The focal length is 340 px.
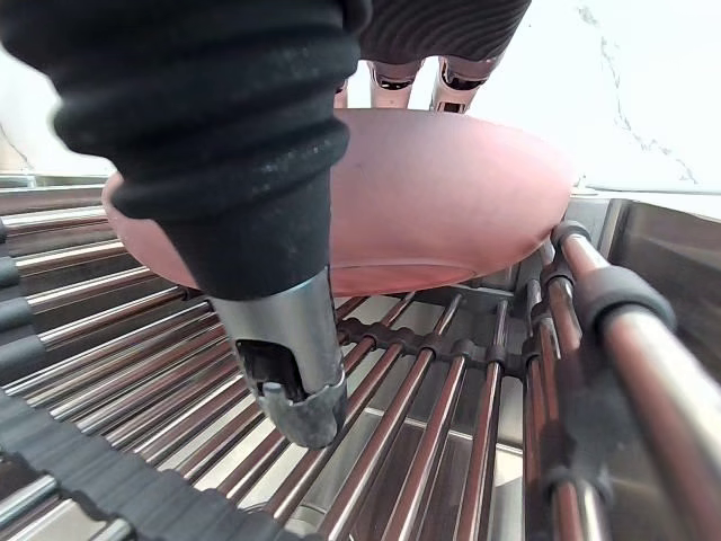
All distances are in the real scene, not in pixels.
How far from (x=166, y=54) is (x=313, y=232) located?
1.18 inches

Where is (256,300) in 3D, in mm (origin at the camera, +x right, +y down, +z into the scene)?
(-17, 3, 59)

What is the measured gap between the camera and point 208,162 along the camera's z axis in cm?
4.6

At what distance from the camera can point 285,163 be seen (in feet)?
0.161

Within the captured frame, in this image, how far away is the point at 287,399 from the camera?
0.072m

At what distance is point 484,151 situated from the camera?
0.084 m

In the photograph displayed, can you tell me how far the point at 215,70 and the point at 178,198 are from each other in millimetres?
17

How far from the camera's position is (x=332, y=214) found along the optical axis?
0.298 ft

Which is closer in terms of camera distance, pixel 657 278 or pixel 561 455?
pixel 561 455

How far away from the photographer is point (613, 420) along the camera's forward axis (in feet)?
0.205

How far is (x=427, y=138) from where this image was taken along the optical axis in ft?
0.265

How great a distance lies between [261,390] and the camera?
7.1 cm

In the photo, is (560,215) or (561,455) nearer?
(561,455)

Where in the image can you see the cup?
(452, 193)

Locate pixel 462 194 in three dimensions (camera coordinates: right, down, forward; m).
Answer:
(0.028, -0.022, 0.087)

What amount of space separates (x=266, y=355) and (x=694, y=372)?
0.064 m

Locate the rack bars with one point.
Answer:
[452,382]

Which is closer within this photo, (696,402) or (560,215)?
(696,402)
